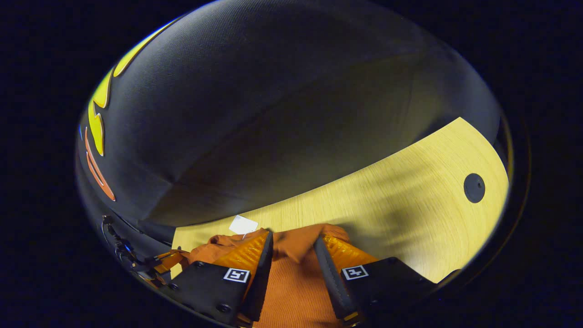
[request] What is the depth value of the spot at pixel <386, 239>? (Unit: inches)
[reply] 6.0 in
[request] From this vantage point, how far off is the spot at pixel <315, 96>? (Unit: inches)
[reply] 4.2 in
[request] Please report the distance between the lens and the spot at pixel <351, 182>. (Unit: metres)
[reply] 0.250 m
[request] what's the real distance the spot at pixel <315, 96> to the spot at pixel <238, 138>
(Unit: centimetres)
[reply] 8.3 cm
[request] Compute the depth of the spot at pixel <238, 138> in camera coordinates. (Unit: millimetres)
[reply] 132 mm
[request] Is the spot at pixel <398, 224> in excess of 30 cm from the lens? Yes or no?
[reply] no
